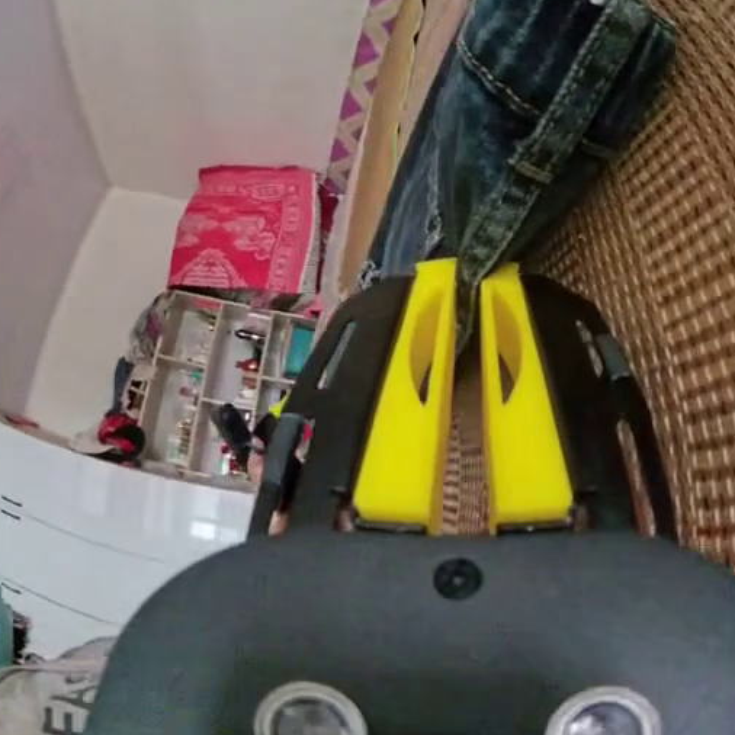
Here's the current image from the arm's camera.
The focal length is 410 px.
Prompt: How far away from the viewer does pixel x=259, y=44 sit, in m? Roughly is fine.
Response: about 1.76 m

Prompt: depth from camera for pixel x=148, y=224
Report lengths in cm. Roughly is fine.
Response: about 304 cm

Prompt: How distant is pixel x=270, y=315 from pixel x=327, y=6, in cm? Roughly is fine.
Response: about 198 cm

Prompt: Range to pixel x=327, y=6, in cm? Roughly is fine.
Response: about 150 cm

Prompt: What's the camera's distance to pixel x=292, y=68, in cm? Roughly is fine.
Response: about 190 cm

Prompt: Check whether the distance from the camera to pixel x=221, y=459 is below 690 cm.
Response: yes

